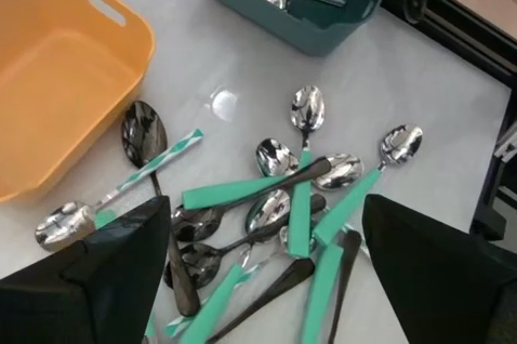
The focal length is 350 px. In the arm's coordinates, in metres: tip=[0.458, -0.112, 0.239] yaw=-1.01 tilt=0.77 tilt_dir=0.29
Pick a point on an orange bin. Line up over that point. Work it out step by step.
Orange bin: at (9, 86)
Where the gripper would land: (180, 265)
Gap right in the image ~ -0.177 m
Gap up in the image ~ 0.167 m
Image right, in the arm's axes = (cos(yaw), sin(yaw)) = (cos(-1.01), sin(-1.01)) = (0.532, -0.847)
Image up, in the arm's axes = (-sin(yaw), cos(yaw)) = (0.847, 0.532)
Move = gap right * image right + gap up * image up = -0.177 * (0.532, -0.847) + 0.167 * (0.847, 0.532) = (0.047, 0.239) m
Goal = tip + move = (0.458, -0.112) + (0.047, 0.239) = (0.505, 0.127) m
Distance to move = sqrt(0.047**2 + 0.239**2) = 0.244 m
Lined up already (within 0.02 m)? 0.244 >= 0.02, so no
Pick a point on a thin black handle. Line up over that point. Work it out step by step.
Thin black handle: at (300, 269)
Where the gripper would land: (180, 265)
Gap right in the image ~ 0.114 m
Gap up in the image ~ -0.002 m
Image right, in the arm's axes = (cos(yaw), sin(yaw)) = (cos(-1.01), sin(-1.01)) = (0.532, -0.847)
Image up, in the arm's axes = (-sin(yaw), cos(yaw)) = (0.847, 0.532)
Move = gap right * image right + gap up * image up = 0.114 * (0.532, -0.847) + (-0.002) * (0.847, 0.532) = (0.059, -0.098) m
Goal = tip + move = (0.458, -0.112) + (0.059, -0.098) = (0.517, -0.210) m
Distance to move = sqrt(0.059**2 + (-0.098)**2) = 0.114 m
Lined up already (within 0.02 m)? 0.114 >= 0.02, so no
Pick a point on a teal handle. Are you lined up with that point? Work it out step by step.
Teal handle: at (333, 220)
Where the gripper would land: (180, 265)
Gap right in the image ~ 0.144 m
Gap up in the image ~ 0.043 m
Image right, in the arm's axes = (cos(yaw), sin(yaw)) = (cos(-1.01), sin(-1.01)) = (0.532, -0.847)
Image up, in the arm's axes = (-sin(yaw), cos(yaw)) = (0.847, 0.532)
Move = gap right * image right + gap up * image up = 0.144 * (0.532, -0.847) + 0.043 * (0.847, 0.532) = (0.113, -0.099) m
Goal = tip + move = (0.458, -0.112) + (0.113, -0.099) = (0.571, -0.211) m
Distance to move = sqrt(0.113**2 + (-0.099)**2) = 0.150 m
Lined up (within 0.02 m)? 0.150 >= 0.02, so no
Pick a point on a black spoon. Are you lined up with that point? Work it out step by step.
Black spoon: at (144, 133)
Where the gripper would land: (180, 265)
Gap right in the image ~ -0.041 m
Gap up in the image ~ 0.120 m
Image right, in the arm's axes = (cos(yaw), sin(yaw)) = (cos(-1.01), sin(-1.01)) = (0.532, -0.847)
Image up, in the arm's axes = (-sin(yaw), cos(yaw)) = (0.847, 0.532)
Move = gap right * image right + gap up * image up = -0.041 * (0.532, -0.847) + 0.120 * (0.847, 0.532) = (0.080, 0.099) m
Goal = tip + move = (0.458, -0.112) + (0.080, 0.099) = (0.538, -0.013) m
Distance to move = sqrt(0.080**2 + 0.099**2) = 0.127 m
Lined up (within 0.02 m)? 0.127 >= 0.02, so no
